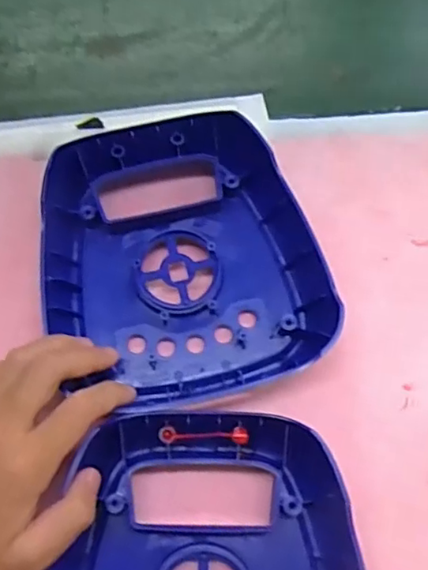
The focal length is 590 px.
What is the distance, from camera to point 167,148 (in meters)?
0.389

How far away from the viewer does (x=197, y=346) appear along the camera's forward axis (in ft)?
1.197

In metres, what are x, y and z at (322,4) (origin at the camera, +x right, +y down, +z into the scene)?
(0.088, -0.230, 0.488)

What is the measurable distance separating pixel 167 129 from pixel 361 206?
0.464 feet

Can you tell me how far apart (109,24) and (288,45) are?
0.476ft

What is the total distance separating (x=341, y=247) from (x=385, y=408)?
10.6 cm

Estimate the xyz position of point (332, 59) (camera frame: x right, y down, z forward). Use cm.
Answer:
(9.2, -17.7, 46.9)

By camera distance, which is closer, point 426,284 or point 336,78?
point 426,284

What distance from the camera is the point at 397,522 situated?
344 millimetres

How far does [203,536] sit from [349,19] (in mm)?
402

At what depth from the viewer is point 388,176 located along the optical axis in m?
0.423

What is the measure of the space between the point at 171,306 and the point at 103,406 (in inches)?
3.33

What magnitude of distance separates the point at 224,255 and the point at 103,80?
18.4 centimetres

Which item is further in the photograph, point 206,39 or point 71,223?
point 206,39

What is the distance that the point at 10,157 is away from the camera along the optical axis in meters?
0.405

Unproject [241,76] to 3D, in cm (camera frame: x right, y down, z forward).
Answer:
(2.1, -16.3, 46.0)

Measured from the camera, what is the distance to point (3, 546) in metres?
0.274

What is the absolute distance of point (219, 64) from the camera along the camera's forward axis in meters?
0.462

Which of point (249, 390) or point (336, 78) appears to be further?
point (336, 78)

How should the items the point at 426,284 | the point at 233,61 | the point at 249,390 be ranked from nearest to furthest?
the point at 249,390 < the point at 426,284 < the point at 233,61

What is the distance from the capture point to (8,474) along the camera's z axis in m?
0.271

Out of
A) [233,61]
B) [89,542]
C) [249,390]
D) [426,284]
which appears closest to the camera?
[89,542]

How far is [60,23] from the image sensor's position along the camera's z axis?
469mm
